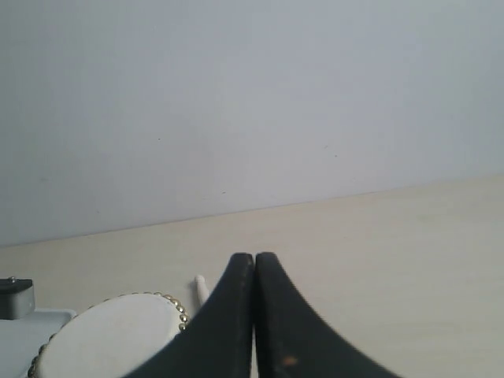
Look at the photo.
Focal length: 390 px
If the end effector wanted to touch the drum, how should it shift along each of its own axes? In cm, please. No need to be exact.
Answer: 11cm to the left, 15cm down, 14cm forward
